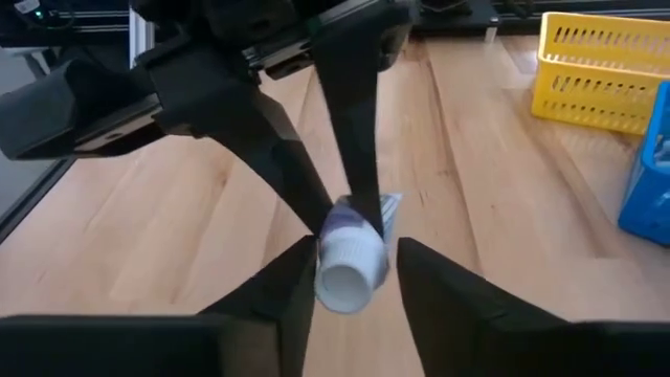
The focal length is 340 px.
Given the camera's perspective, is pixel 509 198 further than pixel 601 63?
No

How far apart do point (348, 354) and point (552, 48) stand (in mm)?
359

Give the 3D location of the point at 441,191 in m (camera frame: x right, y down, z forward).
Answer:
(0.082, 0.000, 0.254)

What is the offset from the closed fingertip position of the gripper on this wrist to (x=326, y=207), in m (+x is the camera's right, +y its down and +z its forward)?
(-0.012, -0.013, 0.011)

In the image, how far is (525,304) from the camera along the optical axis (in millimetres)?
65

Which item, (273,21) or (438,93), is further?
(438,93)

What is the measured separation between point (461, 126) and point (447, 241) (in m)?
0.13

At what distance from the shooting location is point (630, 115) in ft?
0.90

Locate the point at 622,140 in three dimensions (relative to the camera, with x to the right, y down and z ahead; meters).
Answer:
(0.243, -0.042, 0.281)

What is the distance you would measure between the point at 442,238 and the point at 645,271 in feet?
0.38

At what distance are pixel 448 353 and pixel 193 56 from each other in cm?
10.6

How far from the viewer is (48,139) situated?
0.10 m

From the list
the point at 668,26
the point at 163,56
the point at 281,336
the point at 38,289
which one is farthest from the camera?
the point at 668,26

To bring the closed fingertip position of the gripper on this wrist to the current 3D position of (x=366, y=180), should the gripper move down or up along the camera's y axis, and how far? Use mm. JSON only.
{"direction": "up", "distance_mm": 22}

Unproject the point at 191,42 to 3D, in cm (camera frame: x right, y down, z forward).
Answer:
(-4.3, -4.5, 10.4)

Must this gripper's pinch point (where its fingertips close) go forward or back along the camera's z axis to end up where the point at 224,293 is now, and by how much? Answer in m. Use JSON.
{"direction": "forward", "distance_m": 0.098}

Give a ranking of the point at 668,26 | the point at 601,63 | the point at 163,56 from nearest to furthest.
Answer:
the point at 163,56 < the point at 668,26 < the point at 601,63

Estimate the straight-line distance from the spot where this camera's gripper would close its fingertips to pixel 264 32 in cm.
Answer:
7.8

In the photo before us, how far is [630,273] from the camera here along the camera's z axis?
0.20 m

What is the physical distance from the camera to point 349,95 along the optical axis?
106 mm

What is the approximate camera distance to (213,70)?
0.10m

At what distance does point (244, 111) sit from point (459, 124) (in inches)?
9.98

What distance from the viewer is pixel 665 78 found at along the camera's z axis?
0.24 metres

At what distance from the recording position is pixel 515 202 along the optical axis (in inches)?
9.56

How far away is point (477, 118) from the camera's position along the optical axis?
0.31 meters

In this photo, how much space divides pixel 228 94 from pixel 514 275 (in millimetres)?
192

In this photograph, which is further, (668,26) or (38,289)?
(668,26)
